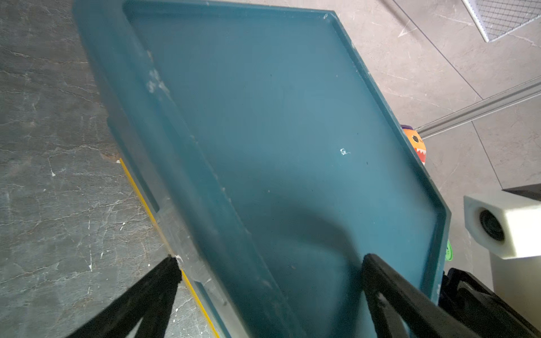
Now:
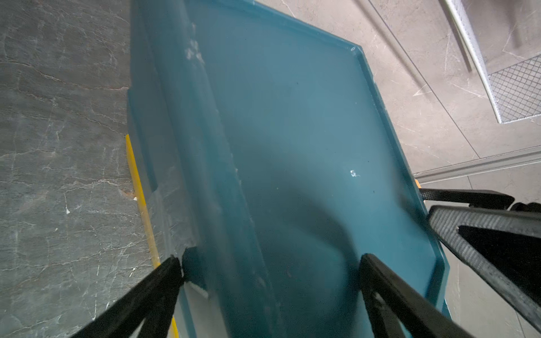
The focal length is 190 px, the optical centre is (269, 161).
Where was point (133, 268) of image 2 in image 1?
[122, 222]
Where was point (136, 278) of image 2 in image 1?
[127, 232]
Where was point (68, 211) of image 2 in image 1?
[53, 174]
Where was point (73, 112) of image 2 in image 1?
[47, 85]
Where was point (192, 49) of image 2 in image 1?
moved
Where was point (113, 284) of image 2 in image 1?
[105, 236]
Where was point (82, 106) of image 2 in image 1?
[54, 79]
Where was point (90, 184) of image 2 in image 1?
[72, 150]
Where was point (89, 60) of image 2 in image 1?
[56, 36]
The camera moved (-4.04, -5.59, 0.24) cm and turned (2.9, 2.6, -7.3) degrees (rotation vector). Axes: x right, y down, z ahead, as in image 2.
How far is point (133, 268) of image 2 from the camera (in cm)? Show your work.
Same point in image 1: (122, 222)
Lens distortion: small, but non-square pixels can throw off triangulation
Estimated depth ≈ 21.1 cm
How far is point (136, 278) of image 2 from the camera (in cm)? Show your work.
Same point in image 1: (127, 232)
Lens distortion: small, but non-square pixels can throw off triangulation
Estimated depth ≈ 21.0 cm
